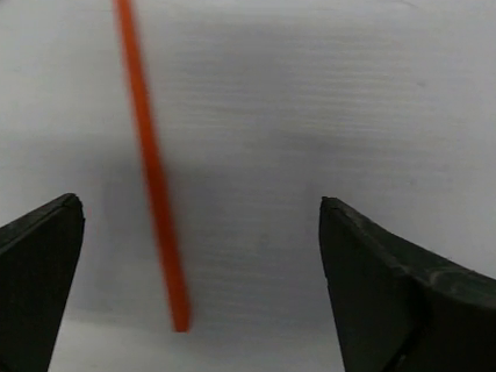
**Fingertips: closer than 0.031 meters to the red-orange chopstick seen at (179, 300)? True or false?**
false

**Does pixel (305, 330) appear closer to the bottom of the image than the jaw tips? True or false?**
true

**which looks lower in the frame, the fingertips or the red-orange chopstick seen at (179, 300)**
the red-orange chopstick seen at (179, 300)

